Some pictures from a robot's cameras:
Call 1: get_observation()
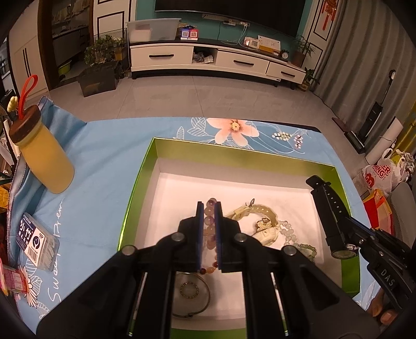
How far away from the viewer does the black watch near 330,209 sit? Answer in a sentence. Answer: In camera coordinates, the black watch near 330,209 has a depth of 11.3 centimeters.
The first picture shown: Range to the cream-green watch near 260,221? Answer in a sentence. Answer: From the lens, the cream-green watch near 260,221 is about 19.5 centimeters away.
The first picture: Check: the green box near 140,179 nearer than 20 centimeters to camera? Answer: yes
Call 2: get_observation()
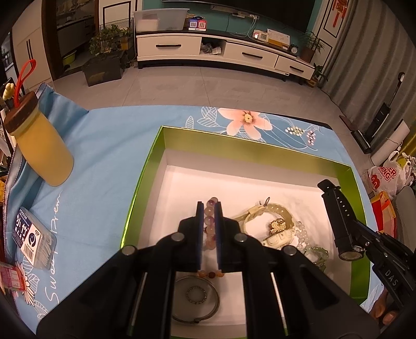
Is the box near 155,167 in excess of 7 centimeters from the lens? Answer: yes
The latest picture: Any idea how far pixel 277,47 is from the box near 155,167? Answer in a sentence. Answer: A straight line from pixel 277,47 to the box near 155,167 would be 190.1 centimeters long.
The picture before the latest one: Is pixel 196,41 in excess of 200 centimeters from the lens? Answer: no
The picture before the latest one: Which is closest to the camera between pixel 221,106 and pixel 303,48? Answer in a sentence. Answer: Of pixel 221,106 and pixel 303,48, nearest the camera position is pixel 221,106.
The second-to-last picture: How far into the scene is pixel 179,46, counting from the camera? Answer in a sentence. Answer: The distance between the camera and pixel 179,46 comes out to 114.8 centimeters.
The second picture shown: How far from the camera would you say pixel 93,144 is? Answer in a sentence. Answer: The range from the camera to pixel 93,144 is 21.6 centimeters.
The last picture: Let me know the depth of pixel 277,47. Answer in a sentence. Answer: The distance between the lens and pixel 277,47 is 128.6 centimeters.
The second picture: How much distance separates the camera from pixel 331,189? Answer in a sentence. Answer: Along the camera's viewing axis, pixel 331,189 is 12.7 centimeters out.
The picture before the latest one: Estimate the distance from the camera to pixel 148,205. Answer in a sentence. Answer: The estimated depth of pixel 148,205 from the camera is 18.7 centimeters.
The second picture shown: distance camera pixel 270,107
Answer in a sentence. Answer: Pixel 270,107 sits 120.0 centimeters from the camera.
